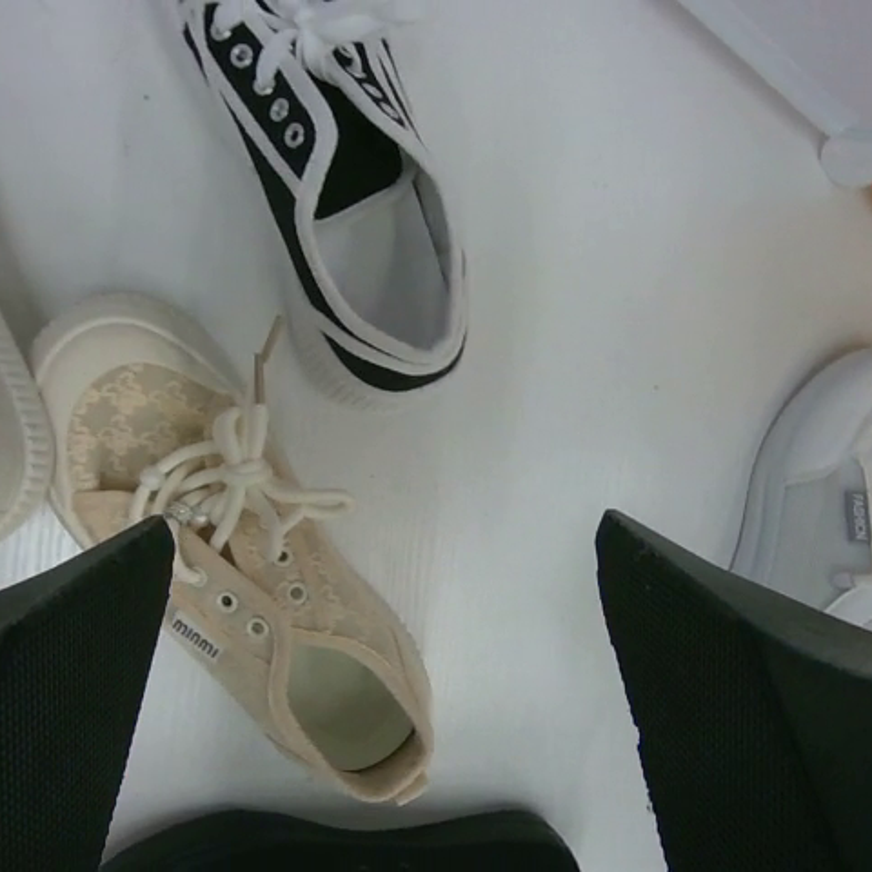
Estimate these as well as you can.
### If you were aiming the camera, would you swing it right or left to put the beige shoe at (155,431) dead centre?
left

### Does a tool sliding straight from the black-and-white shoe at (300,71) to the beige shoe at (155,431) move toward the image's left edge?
yes

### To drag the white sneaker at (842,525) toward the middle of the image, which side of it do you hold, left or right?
left

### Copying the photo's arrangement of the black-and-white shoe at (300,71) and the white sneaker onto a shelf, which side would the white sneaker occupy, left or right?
right

